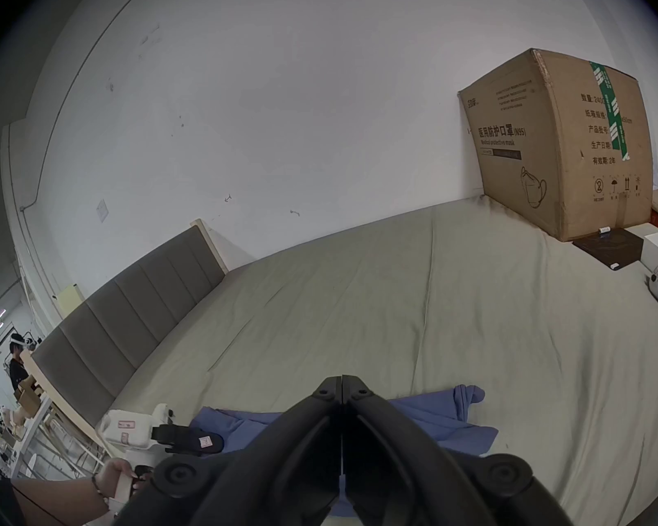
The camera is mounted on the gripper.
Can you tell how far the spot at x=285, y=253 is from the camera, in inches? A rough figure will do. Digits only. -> 46
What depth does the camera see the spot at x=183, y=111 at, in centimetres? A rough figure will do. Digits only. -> 99
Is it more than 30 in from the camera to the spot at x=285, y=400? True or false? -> False
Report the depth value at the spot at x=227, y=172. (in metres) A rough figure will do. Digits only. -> 1.12
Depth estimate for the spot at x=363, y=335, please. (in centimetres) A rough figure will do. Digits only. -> 42
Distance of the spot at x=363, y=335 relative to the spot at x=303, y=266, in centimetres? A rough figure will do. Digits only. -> 50
